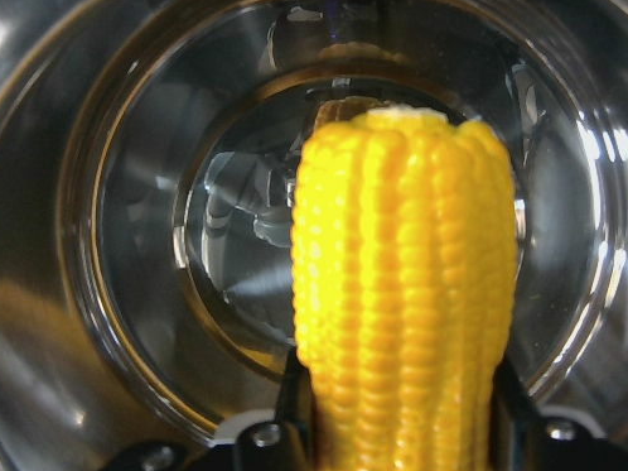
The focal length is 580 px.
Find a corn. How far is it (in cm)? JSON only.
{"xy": [405, 245], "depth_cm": 12.5}
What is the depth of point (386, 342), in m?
0.130
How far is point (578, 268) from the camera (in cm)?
21.9
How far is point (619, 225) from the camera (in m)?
0.205
